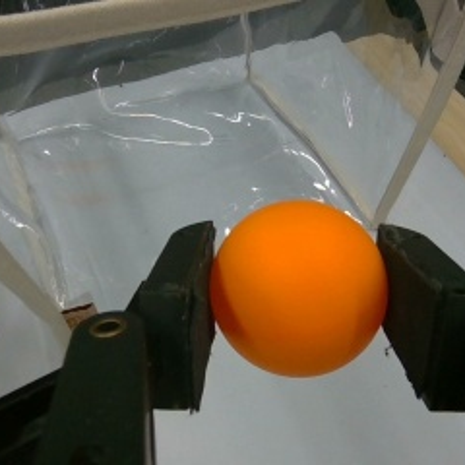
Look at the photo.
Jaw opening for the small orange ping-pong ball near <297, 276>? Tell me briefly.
Close to 37 millimetres.
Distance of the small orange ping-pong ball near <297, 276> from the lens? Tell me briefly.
Looks like 83 millimetres.
